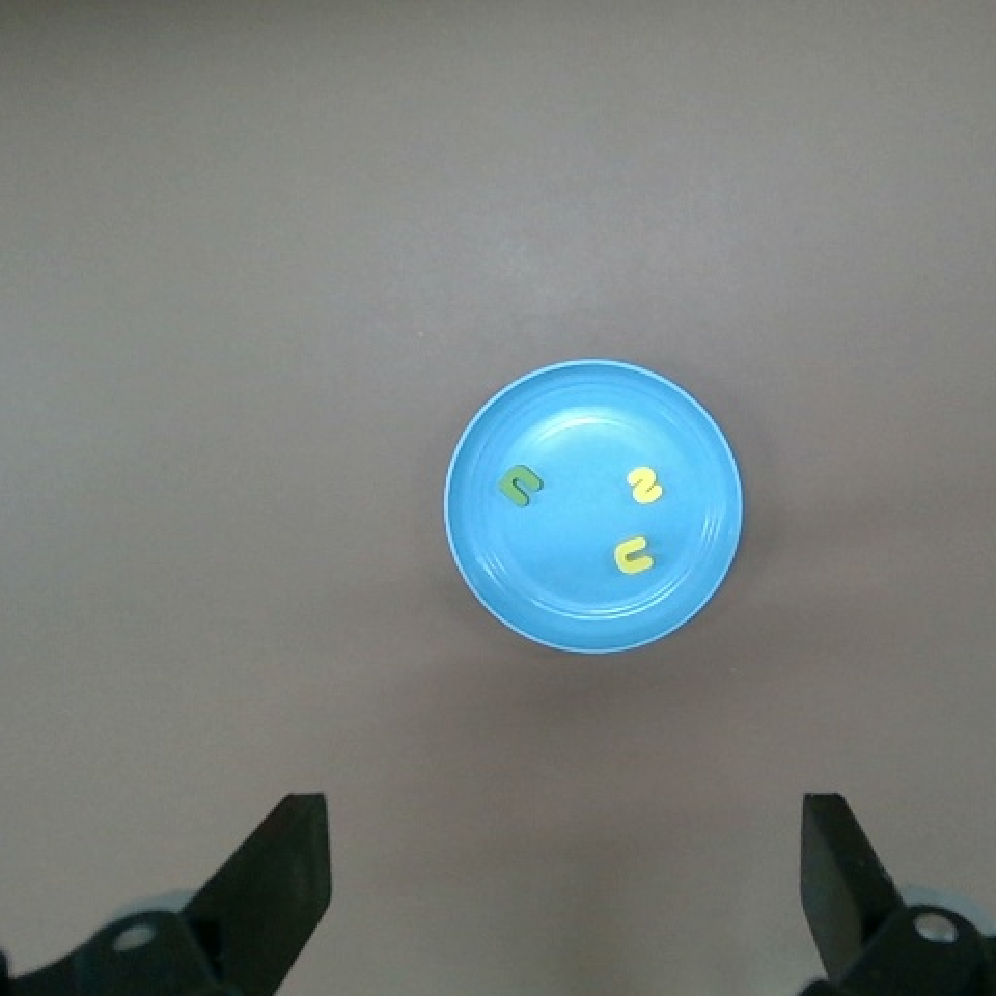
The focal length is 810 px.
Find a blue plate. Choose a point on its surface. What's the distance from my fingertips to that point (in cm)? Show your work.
Where the fingertips would meet: at (568, 811), depth ≈ 16.4 cm
Blue plate: at (571, 600), depth ≈ 56.0 cm
Forward = object depth - fingertip depth = 56.0 - 16.4 = 39.6 cm
Right of the fingertips ≈ -2.2 cm
Down from the fingertips ≈ 0.3 cm
Total distance = √(forward² + right² + down²) = √(39.6² + (-2.2)² + 0.3²) = 39.7 cm
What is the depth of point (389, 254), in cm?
53.3
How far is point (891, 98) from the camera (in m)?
0.52
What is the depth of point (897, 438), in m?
0.56
